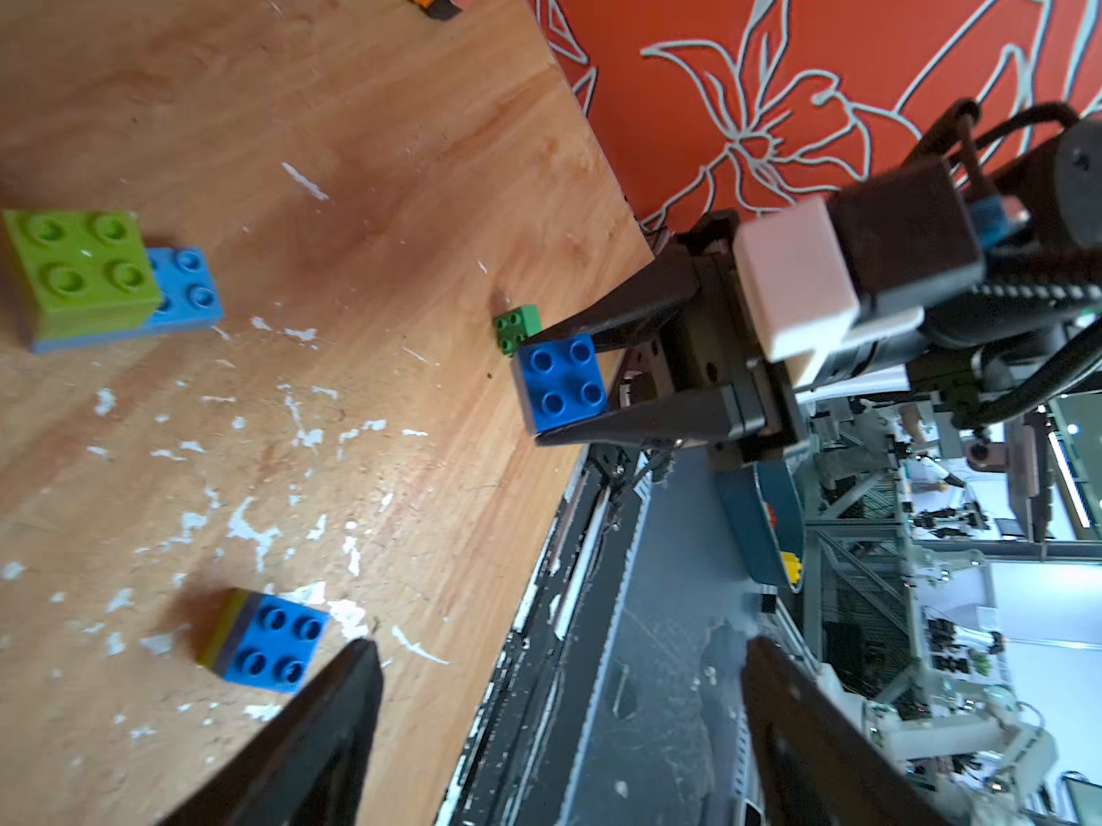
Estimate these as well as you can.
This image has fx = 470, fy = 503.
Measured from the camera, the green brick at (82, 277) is 6 inches away.
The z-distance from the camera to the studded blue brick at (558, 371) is 8 inches.
